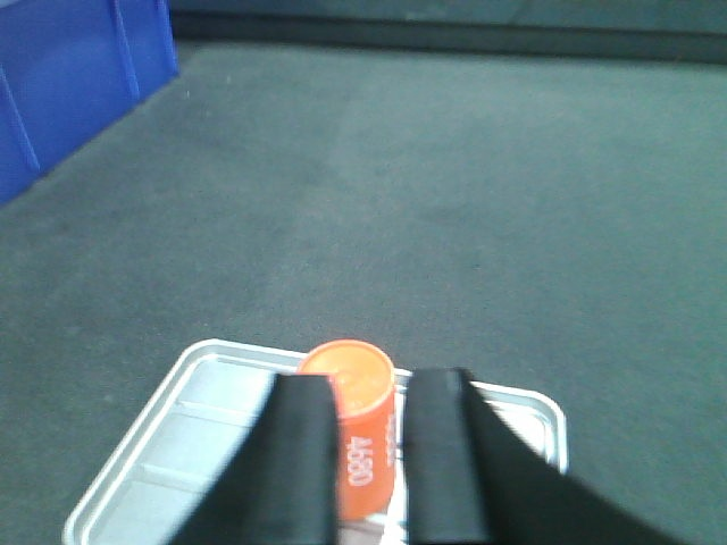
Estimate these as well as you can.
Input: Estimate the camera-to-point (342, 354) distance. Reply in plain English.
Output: Point (342, 354) sits about 26.5 cm away.
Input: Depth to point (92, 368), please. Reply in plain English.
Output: 36.9 cm from the camera.
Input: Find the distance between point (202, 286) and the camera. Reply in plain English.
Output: The depth is 43.5 cm.
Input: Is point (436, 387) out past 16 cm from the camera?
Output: no
